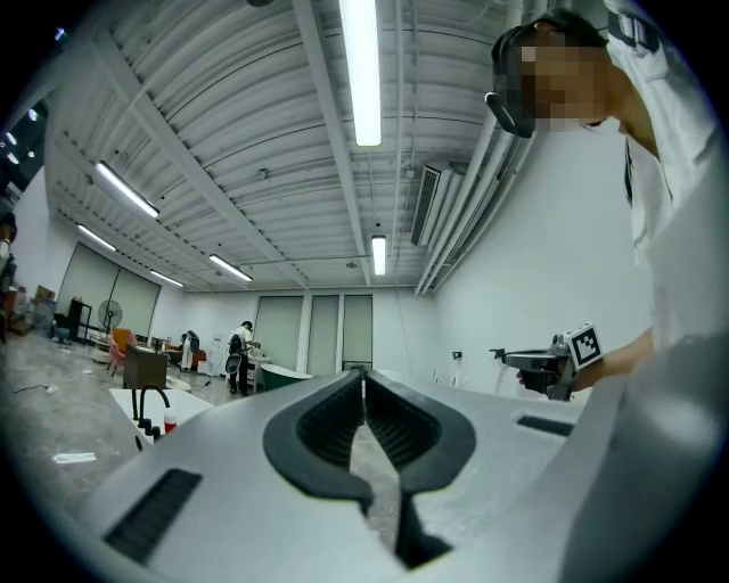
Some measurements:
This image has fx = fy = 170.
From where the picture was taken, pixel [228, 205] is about 1.8 m away.
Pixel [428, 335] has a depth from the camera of 3.9 m.
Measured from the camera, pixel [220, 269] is 3.3 m away.
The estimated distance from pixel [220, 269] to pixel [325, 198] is 3.2 m.
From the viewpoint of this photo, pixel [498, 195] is 1.5 m away.
